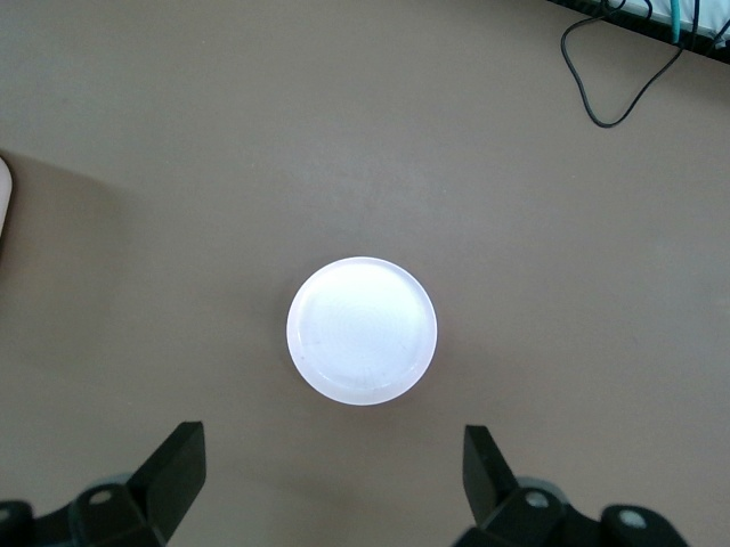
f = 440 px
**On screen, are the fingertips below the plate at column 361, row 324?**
yes

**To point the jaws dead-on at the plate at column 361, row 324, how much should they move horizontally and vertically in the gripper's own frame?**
0.006 m right / 0.048 m down

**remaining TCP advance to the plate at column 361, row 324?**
approx. 0.391 m

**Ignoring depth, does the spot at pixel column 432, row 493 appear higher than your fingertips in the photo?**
no

